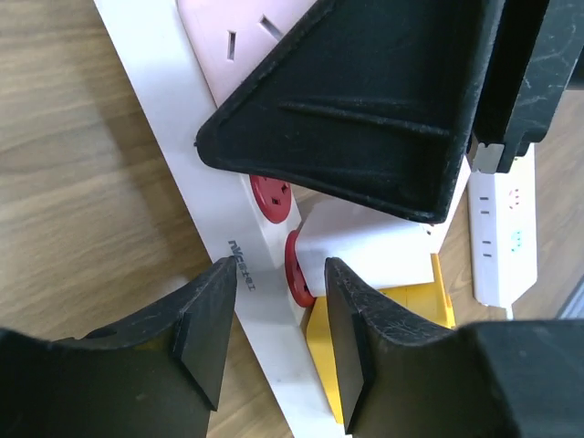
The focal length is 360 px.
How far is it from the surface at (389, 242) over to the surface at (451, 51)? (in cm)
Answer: about 7.4 centimetres
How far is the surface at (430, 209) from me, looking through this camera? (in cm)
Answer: about 9.3 centimetres
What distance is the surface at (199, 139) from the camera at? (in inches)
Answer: about 4.6 inches
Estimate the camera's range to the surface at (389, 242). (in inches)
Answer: about 5.4 inches
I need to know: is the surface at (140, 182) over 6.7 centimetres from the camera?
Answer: yep
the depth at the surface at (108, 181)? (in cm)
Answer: about 15.3 centimetres
